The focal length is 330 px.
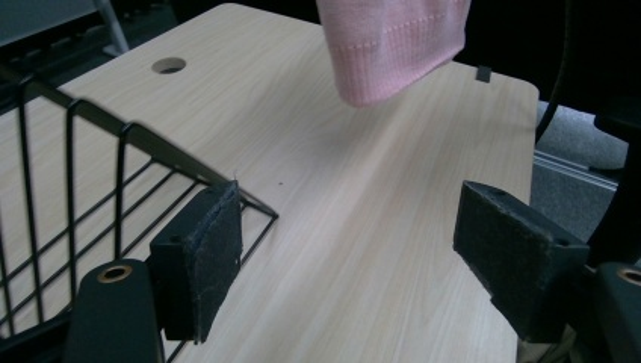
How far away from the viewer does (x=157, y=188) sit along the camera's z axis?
33.9cm

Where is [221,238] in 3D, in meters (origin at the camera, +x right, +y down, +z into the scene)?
(-0.025, 0.014, 0.081)

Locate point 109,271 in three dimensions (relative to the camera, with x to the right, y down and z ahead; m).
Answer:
(-0.041, 0.017, 0.063)

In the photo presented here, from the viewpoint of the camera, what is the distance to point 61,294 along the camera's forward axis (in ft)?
0.86

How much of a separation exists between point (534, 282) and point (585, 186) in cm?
141.9

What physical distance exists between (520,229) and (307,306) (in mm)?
222

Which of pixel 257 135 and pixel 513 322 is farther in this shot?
pixel 257 135

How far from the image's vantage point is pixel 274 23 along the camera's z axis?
60.6 cm

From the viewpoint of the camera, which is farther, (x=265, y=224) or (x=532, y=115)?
(x=532, y=115)

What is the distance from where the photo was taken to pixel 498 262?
8.2 cm

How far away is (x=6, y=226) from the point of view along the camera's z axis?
305 millimetres

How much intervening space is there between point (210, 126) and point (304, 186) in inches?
6.02

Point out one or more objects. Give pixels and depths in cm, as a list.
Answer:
- rack [92, 173]: 35.2 cm

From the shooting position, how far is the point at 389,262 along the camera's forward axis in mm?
297

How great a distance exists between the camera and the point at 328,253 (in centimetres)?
30.0

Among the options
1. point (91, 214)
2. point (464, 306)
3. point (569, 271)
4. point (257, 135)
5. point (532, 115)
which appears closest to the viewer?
point (569, 271)

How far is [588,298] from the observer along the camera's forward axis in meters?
0.06

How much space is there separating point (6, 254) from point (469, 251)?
1.225ft
